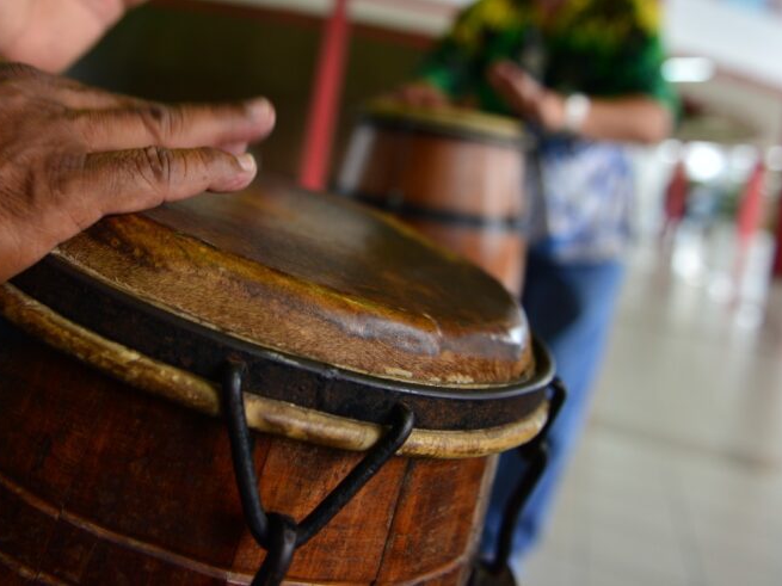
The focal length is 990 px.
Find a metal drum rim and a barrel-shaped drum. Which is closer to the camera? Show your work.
Metal drum rim: pixel (299, 413), depth ≈ 54.3 cm
Barrel-shaped drum: pixel (445, 179), depth ≈ 136.1 cm
Comparison: 54.3 < 136.1
Closer: metal drum rim
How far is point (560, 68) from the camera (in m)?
1.584
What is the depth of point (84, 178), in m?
0.574
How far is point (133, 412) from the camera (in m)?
0.549
